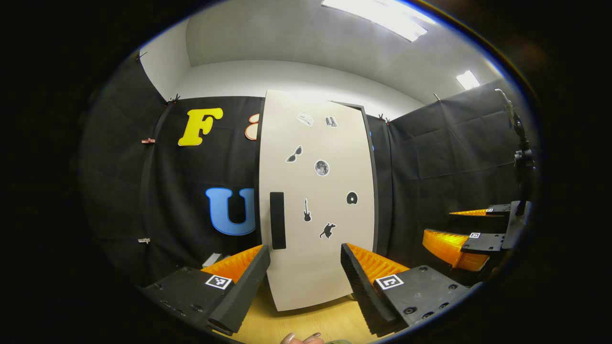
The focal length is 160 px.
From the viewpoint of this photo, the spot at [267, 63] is 146.5 cm away.
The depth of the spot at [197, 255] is 66.7 cm.
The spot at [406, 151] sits 116.4 cm from the camera.
